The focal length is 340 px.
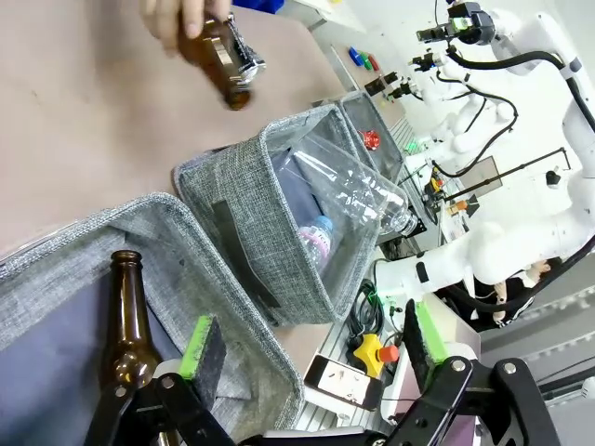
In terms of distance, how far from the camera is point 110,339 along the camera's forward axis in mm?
218

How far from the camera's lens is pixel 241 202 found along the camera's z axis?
0.312 metres

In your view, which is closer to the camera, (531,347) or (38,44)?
(38,44)

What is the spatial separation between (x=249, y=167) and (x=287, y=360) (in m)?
0.175

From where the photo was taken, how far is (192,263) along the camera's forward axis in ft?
0.920

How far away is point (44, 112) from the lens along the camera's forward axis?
239 millimetres

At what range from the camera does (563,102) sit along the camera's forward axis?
211.4 cm

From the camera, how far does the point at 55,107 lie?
25.1 cm

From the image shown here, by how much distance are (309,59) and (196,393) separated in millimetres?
883

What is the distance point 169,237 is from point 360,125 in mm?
706

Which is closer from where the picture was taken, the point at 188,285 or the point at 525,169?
the point at 188,285

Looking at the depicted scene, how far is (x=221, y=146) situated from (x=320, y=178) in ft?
0.526

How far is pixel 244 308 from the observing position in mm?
277

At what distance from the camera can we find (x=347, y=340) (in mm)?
759

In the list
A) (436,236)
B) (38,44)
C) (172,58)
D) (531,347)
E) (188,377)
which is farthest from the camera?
(531,347)

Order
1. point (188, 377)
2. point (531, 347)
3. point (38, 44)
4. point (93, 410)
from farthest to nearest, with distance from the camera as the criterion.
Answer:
point (531, 347) → point (38, 44) → point (93, 410) → point (188, 377)

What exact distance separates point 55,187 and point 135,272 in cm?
10.7

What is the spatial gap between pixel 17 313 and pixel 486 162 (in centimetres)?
262.5

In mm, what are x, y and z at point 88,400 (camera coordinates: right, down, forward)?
(-162, 134, 202)

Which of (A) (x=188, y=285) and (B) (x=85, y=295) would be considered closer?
(B) (x=85, y=295)

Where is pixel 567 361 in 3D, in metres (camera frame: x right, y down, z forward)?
(2.341, 1.162, 2.077)

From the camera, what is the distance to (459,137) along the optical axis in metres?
1.642

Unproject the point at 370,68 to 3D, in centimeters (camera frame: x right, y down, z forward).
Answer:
(52.8, -115.8, 222.2)
